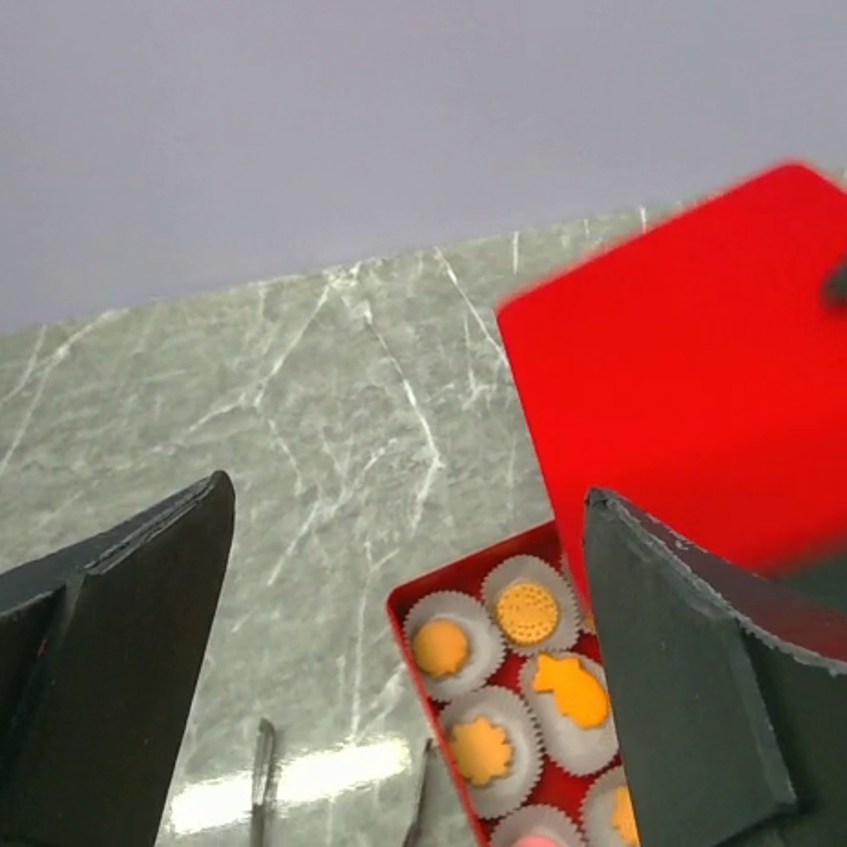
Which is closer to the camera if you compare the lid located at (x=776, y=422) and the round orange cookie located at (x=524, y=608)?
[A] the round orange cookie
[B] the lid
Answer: B
